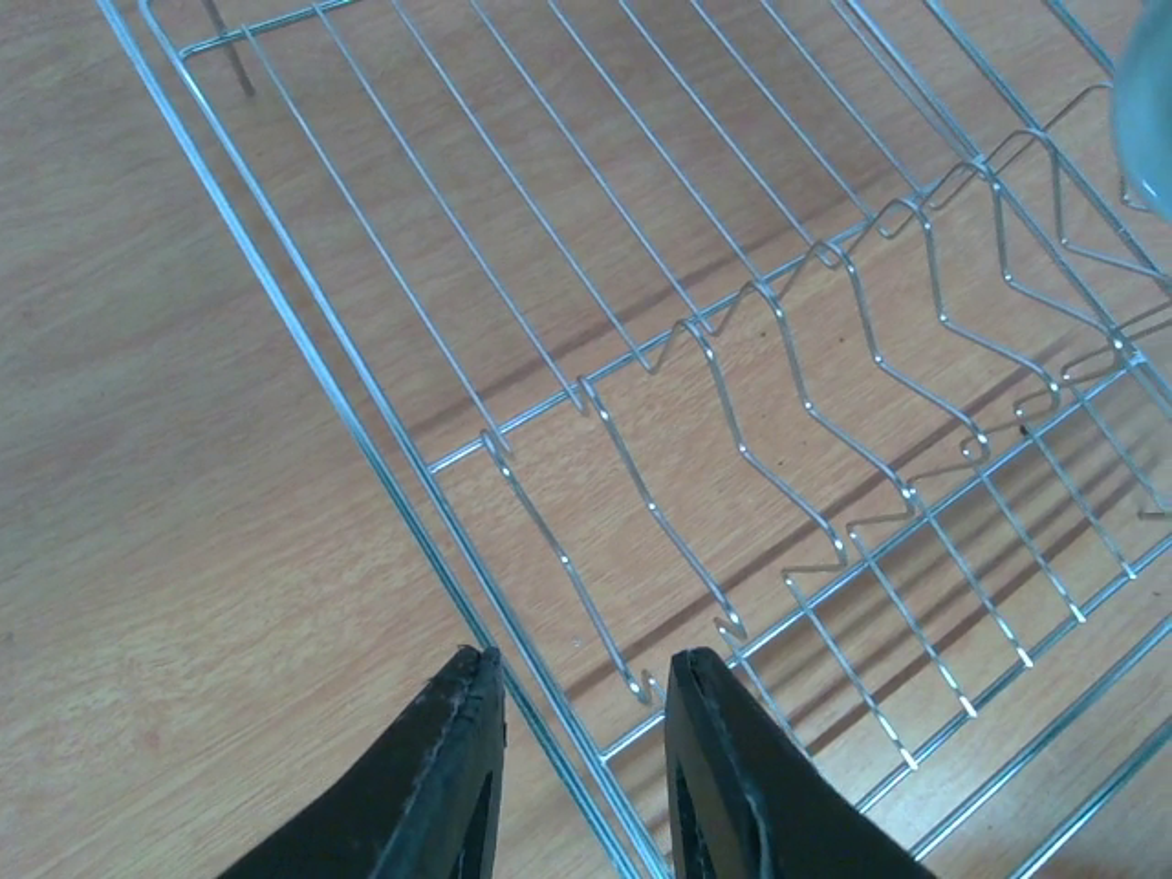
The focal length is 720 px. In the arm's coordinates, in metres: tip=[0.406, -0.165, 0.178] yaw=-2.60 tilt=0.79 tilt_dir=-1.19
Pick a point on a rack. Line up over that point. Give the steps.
Rack: at (865, 160)
Spot straight below the gripper: (512, 678)
Offset right in the image ≈ 0.158 m
Offset up in the image ≈ 0.235 m
Image right, in the arm's axes = (cos(yaw), sin(yaw)) = (cos(-2.60), sin(-2.60)) = (-0.857, -0.516)
Image up, in the arm's axes = (-sin(yaw), cos(yaw)) = (0.516, -0.857)
Move = offset right · image right + offset up · image up = 0.158 · (-0.857, -0.516) + 0.235 · (0.516, -0.857) = (-0.014, -0.283) m
New position = tip + move = (0.406, -0.165) + (-0.014, -0.283) = (0.392, -0.448) m
Length of the move = √((-0.014)² + (-0.283)²) = 0.283 m
Lined up before the move (within 0.02 m)? 0.283 ≥ 0.02, so no
